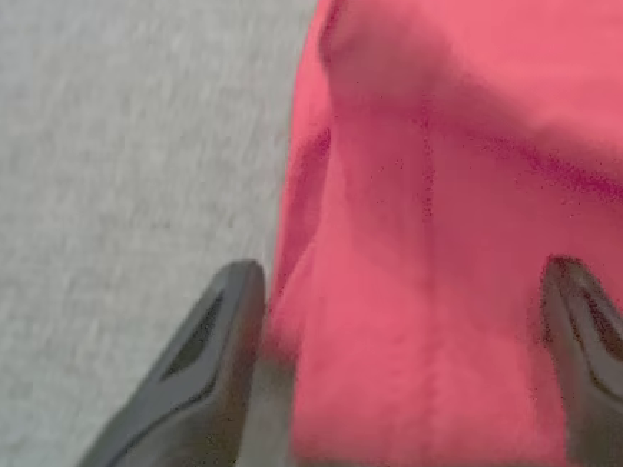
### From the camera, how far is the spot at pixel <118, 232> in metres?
~0.12 m

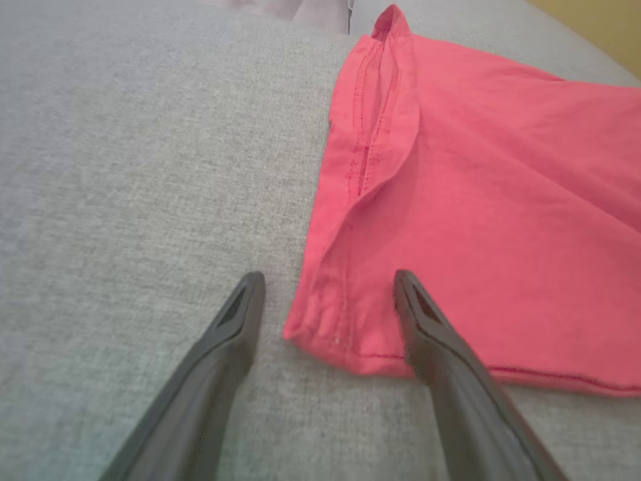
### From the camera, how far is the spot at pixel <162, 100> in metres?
~0.15 m

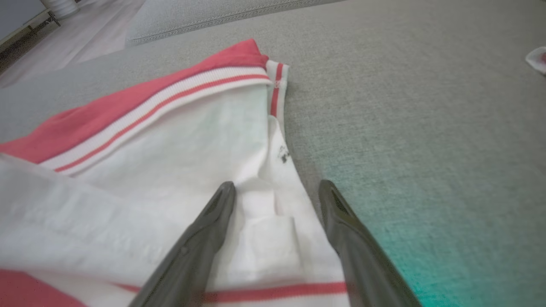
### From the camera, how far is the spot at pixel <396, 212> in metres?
~0.09 m

